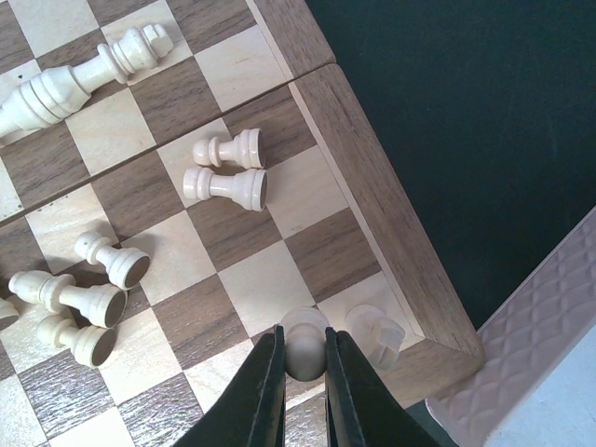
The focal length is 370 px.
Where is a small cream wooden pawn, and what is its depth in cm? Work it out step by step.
Location: (91, 344)
Edges: (37, 331), (111, 350)
Apparent size = sqrt((111 - 37)^2 + (350 - 331)^2) = 76 px
Actual size: about 2.9 cm
Depth = focal length * actual size / apparent size = 370 * 2.9 / 76 = 14.1 cm
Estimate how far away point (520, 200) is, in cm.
17.7
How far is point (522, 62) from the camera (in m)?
0.181
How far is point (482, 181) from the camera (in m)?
0.177
